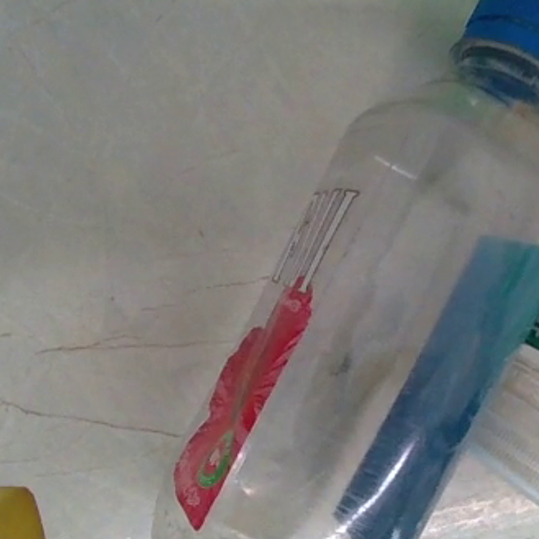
What lateral direction should the gripper take to retreat from the blue label?
left

Which sideways direction should the gripper take to line up with the blue-capped bottle?
right

